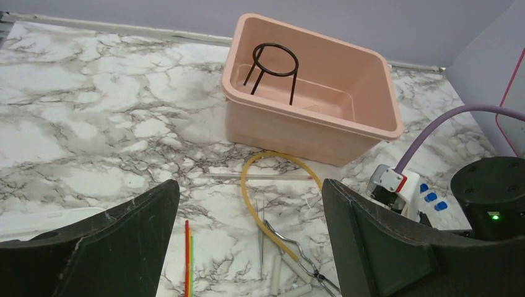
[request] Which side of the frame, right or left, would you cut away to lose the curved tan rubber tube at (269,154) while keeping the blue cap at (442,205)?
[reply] left
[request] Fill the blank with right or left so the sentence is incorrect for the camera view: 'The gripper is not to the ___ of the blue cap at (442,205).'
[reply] left
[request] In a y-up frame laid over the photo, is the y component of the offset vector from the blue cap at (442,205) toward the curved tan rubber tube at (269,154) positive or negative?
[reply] positive
